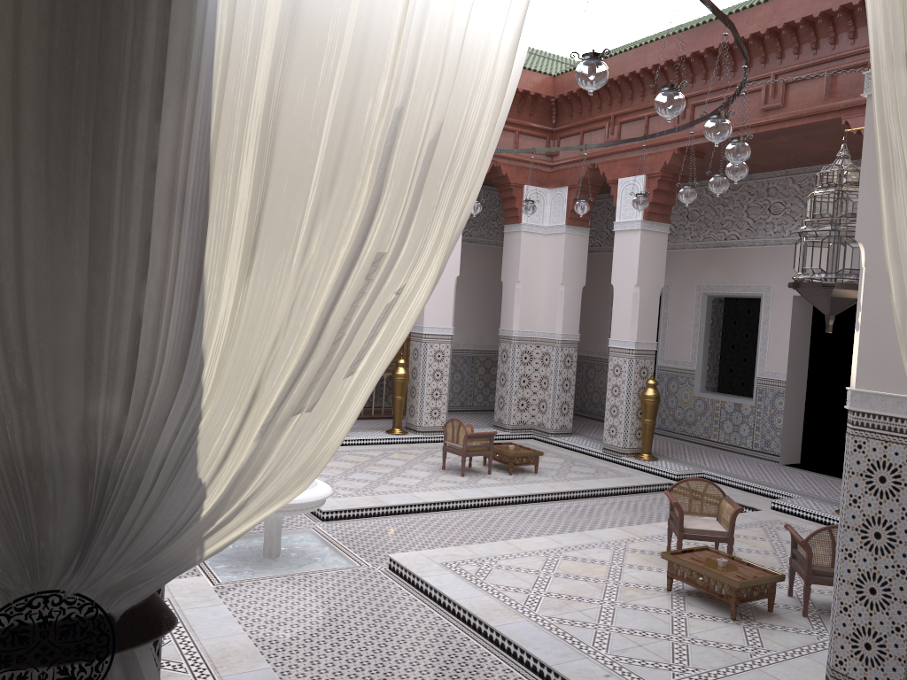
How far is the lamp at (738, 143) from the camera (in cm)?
279.7
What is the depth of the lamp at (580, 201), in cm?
403.0
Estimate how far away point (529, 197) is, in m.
4.16
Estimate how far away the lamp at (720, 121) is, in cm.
223.4
